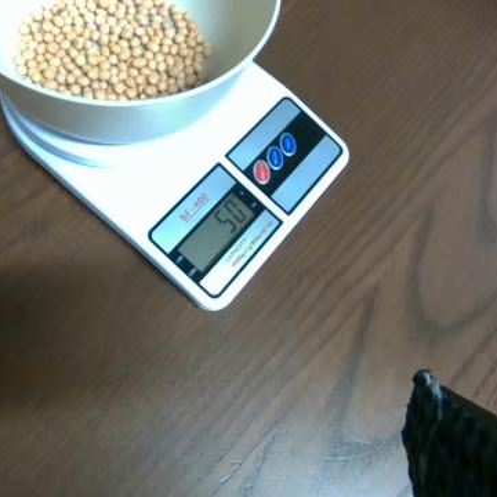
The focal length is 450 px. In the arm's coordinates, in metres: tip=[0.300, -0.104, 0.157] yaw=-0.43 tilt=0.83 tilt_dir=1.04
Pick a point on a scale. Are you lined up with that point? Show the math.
Scale: at (205, 192)
Going straight down, the gripper lands at: (163, 416)
Gap right in the image ≈ 0.019 m
Gap up in the image ≈ 0.127 m
Image right, in the arm's axes = (cos(yaw), sin(yaw)) = (cos(-0.43), sin(-0.43)) = (0.909, -0.417)
Image up, in the arm's axes = (-sin(yaw), cos(yaw)) = (0.417, 0.909)
Move = gap right × image right + gap up × image up = 0.019 × (0.909, -0.417) + 0.127 × (0.417, 0.909) = (0.070, 0.108) m
Target = tip + move = (0.300, -0.104) + (0.070, 0.108) = (0.370, 0.004) m
Length of the move = √(0.070² + 0.108²) = 0.129 m
Lined up (within 0.02 m)? 0.129 ≥ 0.02, so no
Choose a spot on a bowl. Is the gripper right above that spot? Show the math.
Bowl: at (235, 21)
Going straight down, the gripper lands at: (163, 416)
Gap right in the image ≈ 0.028 m
Gap up in the image ≈ 0.212 m
Image right, in the arm's axes = (cos(yaw), sin(yaw)) = (cos(-0.43), sin(-0.43)) = (0.909, -0.417)
Image up, in the arm's axes = (-sin(yaw), cos(yaw)) = (0.417, 0.909)
Move = gap right × image right + gap up × image up = 0.028 × (0.909, -0.417) + 0.212 × (0.417, 0.909) = (0.114, 0.181) m
Target = tip + move = (0.300, -0.104) + (0.114, 0.181) = (0.414, 0.077) m
Length of the move = √(0.114² + 0.181²) = 0.214 m
Lined up (within 0.02 m)? 0.214 ≥ 0.02, so no
